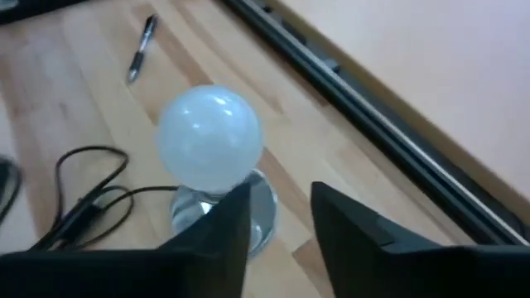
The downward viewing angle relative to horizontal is 59 degrees.
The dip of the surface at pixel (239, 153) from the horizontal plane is 57 degrees.
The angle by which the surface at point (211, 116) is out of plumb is 72 degrees.
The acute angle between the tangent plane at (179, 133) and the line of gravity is 58 degrees.
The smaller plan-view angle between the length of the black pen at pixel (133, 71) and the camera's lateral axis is 89 degrees.
